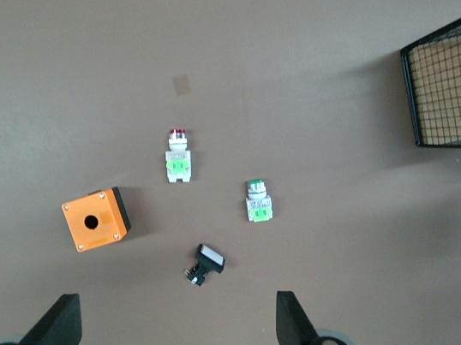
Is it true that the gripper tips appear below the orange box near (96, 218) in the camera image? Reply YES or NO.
YES
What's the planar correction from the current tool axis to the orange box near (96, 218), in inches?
left 5.8 and down 1.3
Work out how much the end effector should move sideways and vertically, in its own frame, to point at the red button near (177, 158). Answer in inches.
left 1.1 and up 2.2
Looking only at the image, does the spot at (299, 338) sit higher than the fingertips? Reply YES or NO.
NO
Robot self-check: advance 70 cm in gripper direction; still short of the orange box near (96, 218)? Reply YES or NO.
NO
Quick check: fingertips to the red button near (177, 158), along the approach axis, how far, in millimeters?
355
